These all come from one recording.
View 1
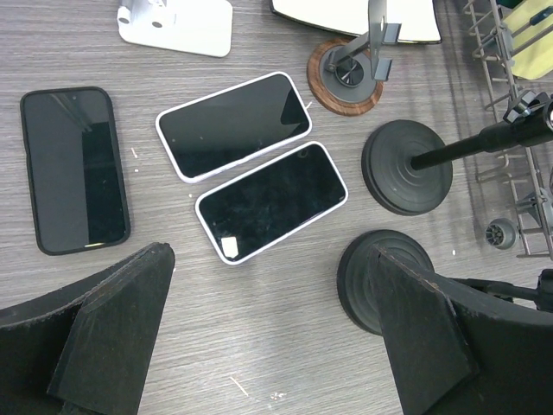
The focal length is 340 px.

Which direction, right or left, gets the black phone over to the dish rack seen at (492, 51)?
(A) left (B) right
B

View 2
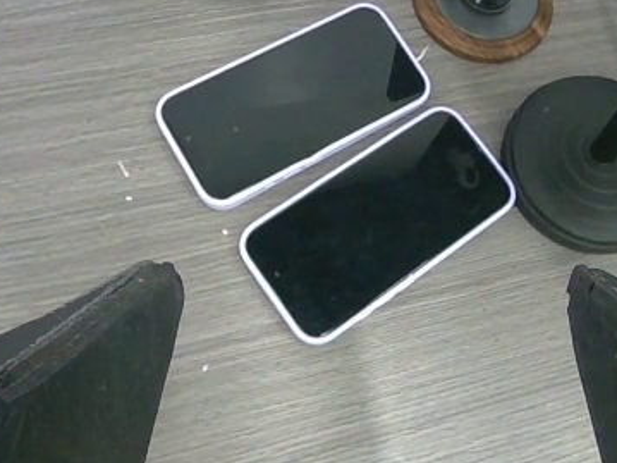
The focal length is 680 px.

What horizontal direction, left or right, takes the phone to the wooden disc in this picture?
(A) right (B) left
A

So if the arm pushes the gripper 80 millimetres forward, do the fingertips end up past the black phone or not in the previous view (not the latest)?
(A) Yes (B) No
B

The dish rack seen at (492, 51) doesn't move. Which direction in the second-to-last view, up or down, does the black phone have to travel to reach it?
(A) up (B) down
A

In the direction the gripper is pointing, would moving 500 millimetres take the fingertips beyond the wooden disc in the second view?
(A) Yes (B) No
A

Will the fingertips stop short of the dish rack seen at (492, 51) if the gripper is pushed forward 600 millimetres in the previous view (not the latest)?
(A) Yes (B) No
B

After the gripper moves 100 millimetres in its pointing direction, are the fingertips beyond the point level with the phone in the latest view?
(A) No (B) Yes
A

